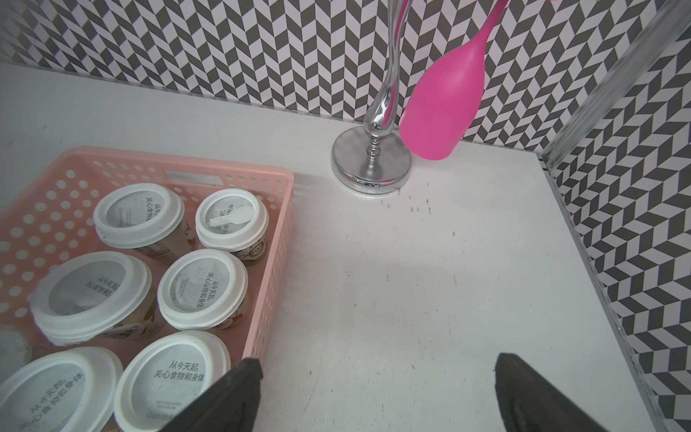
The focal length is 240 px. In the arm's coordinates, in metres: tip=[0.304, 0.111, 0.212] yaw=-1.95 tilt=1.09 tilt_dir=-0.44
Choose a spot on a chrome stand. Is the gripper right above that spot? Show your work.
Chrome stand: at (370, 155)
Spot straight below the gripper: (344, 394)
Offset right in the image ≈ 0.029 m
Offset up in the image ≈ 0.330 m
Image right, in the arm's axes = (cos(yaw), sin(yaw)) = (cos(-1.95), sin(-1.95)) = (-0.370, -0.929)
Image up, in the arm's axes = (-sin(yaw), cos(yaw)) = (0.929, -0.370)
Move = offset right × image right + offset up × image up = 0.029 × (-0.370, -0.929) + 0.330 × (0.929, -0.370) = (0.296, -0.149) m
Target = tip + move = (0.304, 0.111) + (0.296, -0.149) = (0.600, -0.038) m
Distance to move = √(0.296² + (-0.149)²) = 0.331 m
Lined up (within 0.02 m)? 0.331 ≥ 0.02, so no
